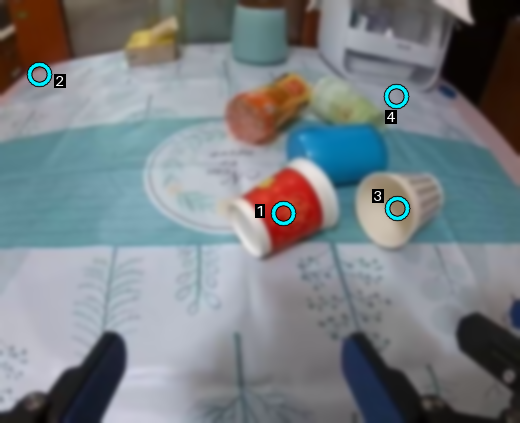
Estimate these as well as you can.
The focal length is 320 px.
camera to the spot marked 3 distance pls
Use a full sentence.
In camera coordinates, the spot marked 3 has a depth of 11.4in.
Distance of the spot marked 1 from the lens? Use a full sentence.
The depth at the spot marked 1 is 10.0in.
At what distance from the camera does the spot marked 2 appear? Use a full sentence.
The photo places the spot marked 2 at a depth of 23.5in.
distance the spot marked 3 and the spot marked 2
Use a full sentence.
The real-world distance between the spot marked 3 and the spot marked 2 is approximately 31.9in.
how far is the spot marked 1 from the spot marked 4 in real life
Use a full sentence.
Between the spot marked 4 and the spot marked 1, the distance is 18.6in.
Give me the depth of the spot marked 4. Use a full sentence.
In camera coordinates, the spot marked 4 has a depth of 22.6in.
